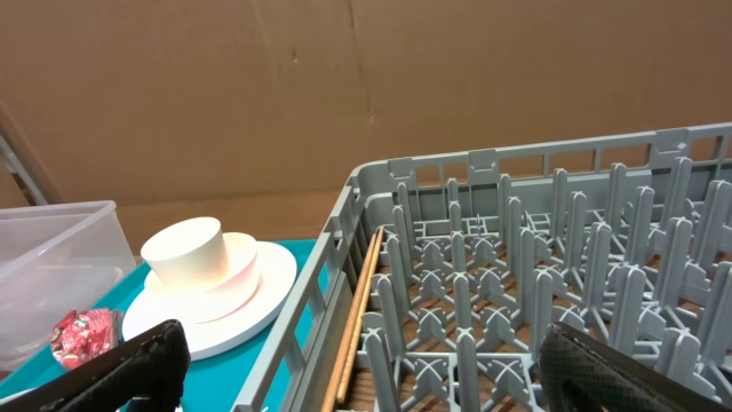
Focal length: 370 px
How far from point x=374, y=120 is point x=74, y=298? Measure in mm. 472 millimeters
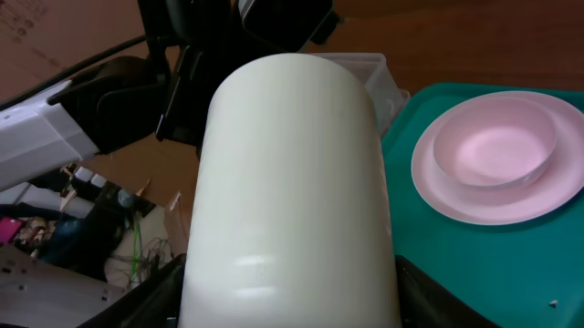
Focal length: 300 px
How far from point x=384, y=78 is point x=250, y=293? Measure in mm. 463 millimeters
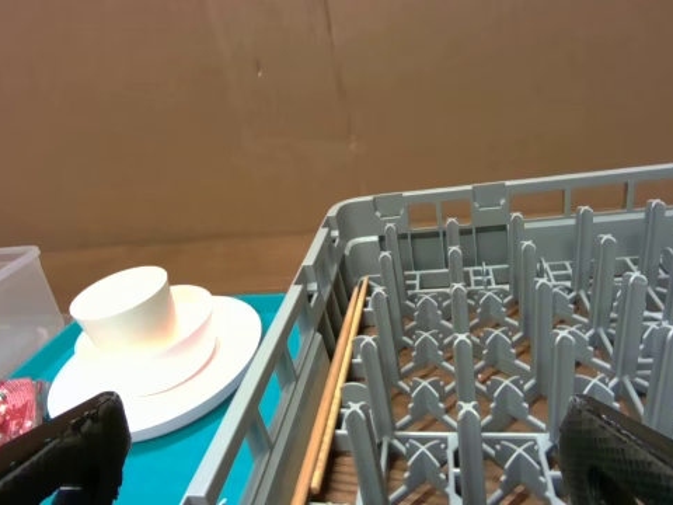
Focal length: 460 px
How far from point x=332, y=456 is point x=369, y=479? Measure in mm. 76 millimeters
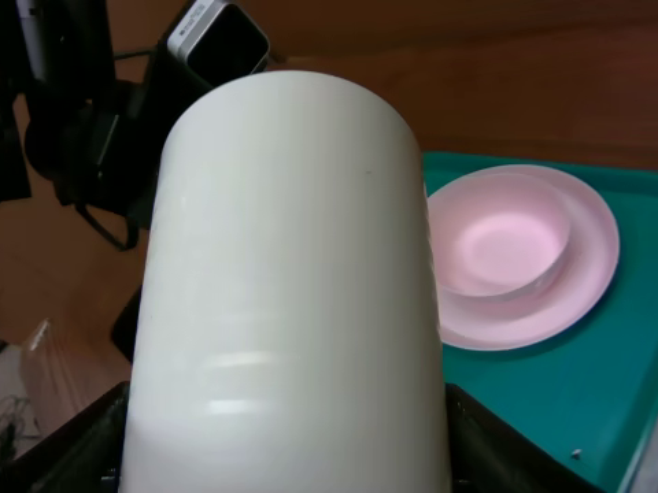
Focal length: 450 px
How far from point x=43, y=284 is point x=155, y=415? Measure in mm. 987 millimeters
